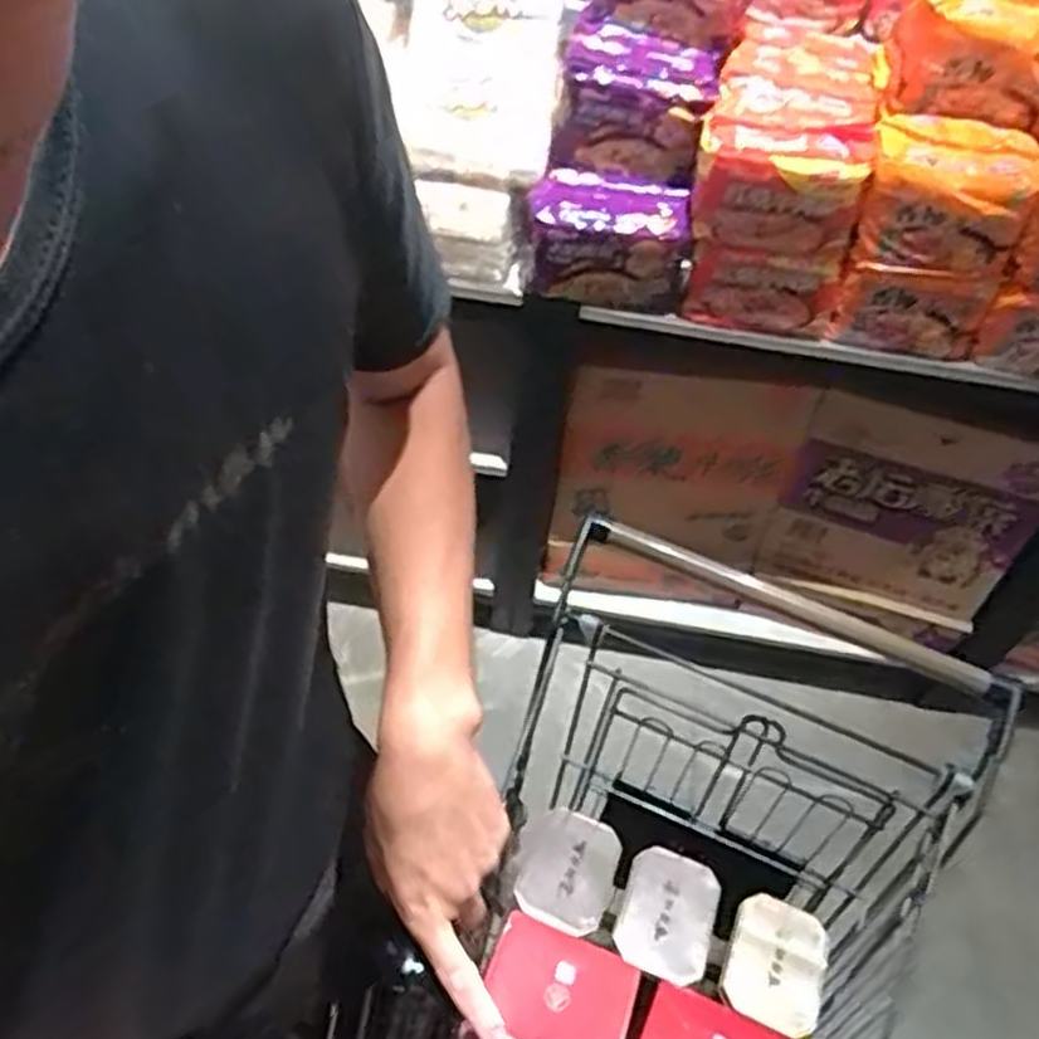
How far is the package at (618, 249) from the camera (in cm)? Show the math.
Edges: (530, 240), (691, 240)
Real size ≈ 21.1 cm
Size in pixels = 691 - 530 = 161 px
Focal length ≈ 890 px
Depth = focal length × real size / size in pixels = 890 × 21.1 / 161 = 116.6 cm
